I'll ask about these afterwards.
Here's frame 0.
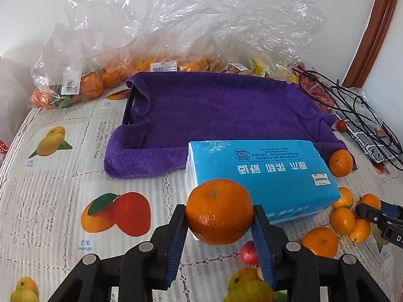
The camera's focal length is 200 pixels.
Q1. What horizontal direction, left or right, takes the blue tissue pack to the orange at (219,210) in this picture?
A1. left

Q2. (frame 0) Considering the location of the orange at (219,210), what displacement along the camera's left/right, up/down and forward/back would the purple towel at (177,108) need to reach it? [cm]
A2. right: 6.9, down: 11.0 and back: 21.1

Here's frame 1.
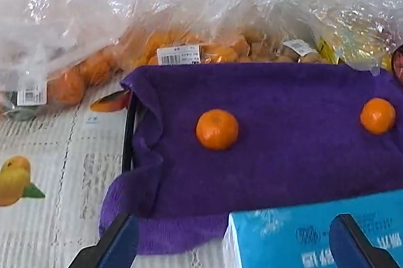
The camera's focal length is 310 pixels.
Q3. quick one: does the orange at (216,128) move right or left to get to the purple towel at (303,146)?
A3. right

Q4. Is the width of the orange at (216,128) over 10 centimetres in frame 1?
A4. no

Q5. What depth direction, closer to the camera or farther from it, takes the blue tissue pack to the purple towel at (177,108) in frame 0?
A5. farther

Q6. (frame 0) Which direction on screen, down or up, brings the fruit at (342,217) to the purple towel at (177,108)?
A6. up

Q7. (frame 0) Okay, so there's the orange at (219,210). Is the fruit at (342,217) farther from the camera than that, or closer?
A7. farther

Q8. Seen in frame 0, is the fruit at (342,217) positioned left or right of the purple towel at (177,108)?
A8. right

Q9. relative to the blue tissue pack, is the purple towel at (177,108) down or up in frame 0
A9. up

